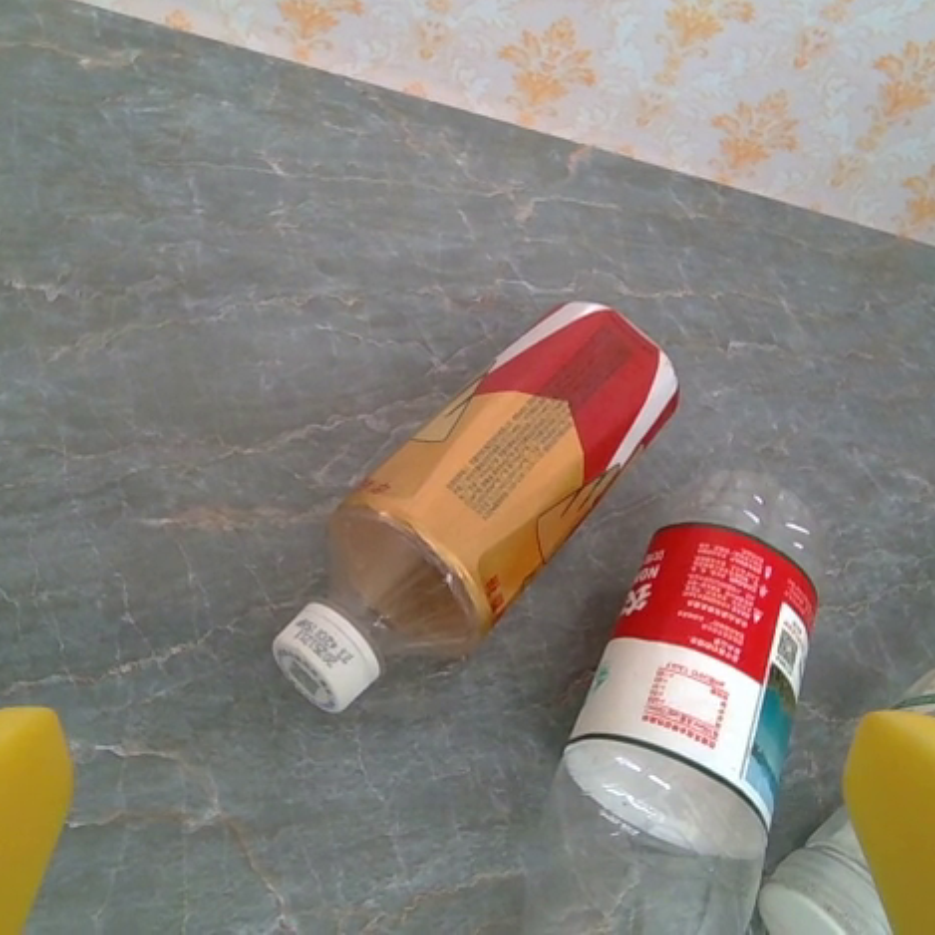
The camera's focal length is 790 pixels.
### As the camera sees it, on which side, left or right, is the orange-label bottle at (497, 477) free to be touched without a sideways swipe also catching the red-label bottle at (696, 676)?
Left.

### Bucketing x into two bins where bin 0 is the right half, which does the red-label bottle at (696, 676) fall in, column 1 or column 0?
Column 0.

